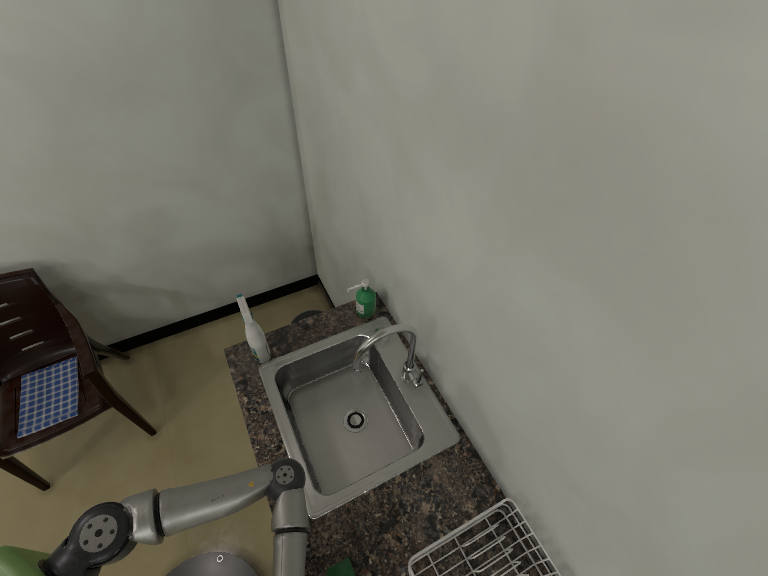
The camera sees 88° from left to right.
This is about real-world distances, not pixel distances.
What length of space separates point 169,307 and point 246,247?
59.4 cm

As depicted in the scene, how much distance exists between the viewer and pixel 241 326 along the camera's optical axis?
2.592 meters

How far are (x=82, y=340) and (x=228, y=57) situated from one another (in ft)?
4.455

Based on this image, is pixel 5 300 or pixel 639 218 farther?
pixel 5 300

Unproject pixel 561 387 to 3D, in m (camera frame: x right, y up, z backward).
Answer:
(0.341, -0.191, -0.767)

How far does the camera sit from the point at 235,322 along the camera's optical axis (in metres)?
2.610

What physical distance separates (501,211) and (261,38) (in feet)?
4.609

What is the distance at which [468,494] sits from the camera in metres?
1.169

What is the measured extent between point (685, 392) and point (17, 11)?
1978 mm

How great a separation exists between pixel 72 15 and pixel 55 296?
1.167 metres

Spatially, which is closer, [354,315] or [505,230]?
[505,230]

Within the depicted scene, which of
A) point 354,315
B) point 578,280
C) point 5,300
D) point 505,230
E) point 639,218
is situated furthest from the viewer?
point 5,300

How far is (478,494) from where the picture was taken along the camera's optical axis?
1.170 m

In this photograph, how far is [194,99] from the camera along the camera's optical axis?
5.417 ft

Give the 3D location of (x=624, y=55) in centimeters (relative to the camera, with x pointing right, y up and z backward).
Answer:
(27.7, 26.7, -46.0)

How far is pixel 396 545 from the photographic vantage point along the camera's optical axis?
3.554 feet

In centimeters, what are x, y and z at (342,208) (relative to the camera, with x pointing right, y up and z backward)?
(-17.6, 33.6, -169.2)

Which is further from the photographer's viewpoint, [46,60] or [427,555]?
[46,60]

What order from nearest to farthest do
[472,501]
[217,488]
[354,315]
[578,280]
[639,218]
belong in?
[639,218] < [578,280] < [217,488] < [472,501] < [354,315]

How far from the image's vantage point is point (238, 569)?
1741 mm

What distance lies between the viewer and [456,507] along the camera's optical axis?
114.6 cm

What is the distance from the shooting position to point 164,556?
70.87 inches

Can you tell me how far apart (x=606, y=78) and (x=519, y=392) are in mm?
651
